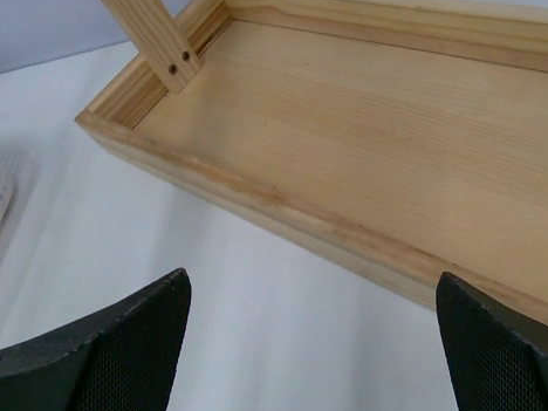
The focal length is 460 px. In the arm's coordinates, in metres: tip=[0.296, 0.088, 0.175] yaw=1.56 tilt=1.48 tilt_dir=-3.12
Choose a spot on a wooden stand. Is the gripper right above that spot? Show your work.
Wooden stand: at (504, 146)
Going straight down, the gripper lands at: (402, 403)
Error right in the image ~ 0.096 m
Error up in the image ~ 0.175 m
Image right, in the arm's axes = (cos(yaw), sin(yaw)) = (cos(1.56), sin(1.56)) = (0.011, 1.000)
Image up, in the arm's axes = (-sin(yaw), cos(yaw)) = (-1.000, 0.011)
Move = error right * image right + error up * image up = 0.096 * (0.011, 1.000) + 0.175 * (-1.000, 0.011) = (-0.174, 0.098) m
Target = tip + move = (0.296, 0.088) + (-0.174, 0.098) = (0.122, 0.186) m
Length of the move = sqrt((-0.174)**2 + 0.098**2) = 0.200 m
Lined up (within 0.02 m)? 0.200 >= 0.02, so no
